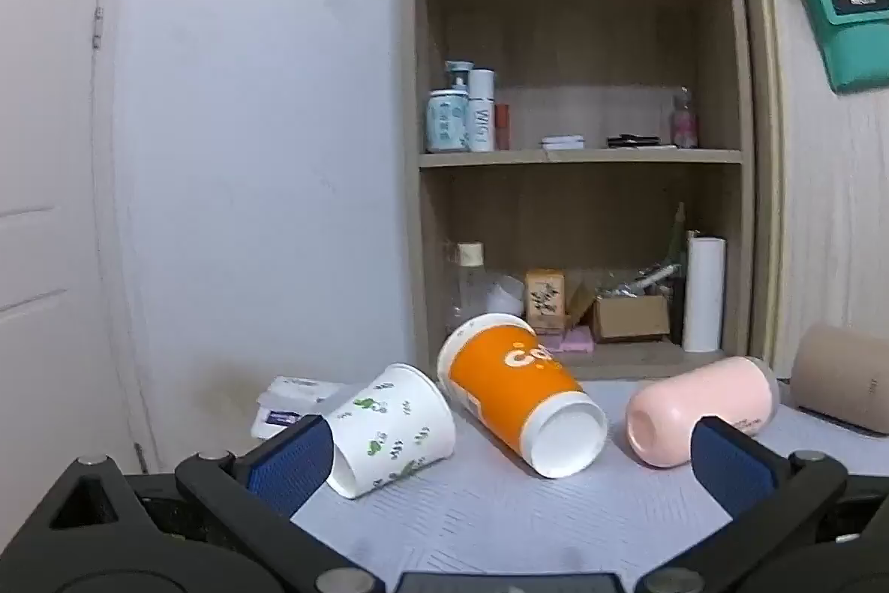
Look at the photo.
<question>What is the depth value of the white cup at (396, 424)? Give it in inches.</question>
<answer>approx. 13.5 in</answer>
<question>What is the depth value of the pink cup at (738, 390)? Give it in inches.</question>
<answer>approx. 14.5 in</answer>
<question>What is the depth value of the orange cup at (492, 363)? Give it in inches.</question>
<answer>approx. 15.9 in</answer>
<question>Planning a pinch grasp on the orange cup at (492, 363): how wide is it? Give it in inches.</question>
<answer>approx. 2.7 in</answer>
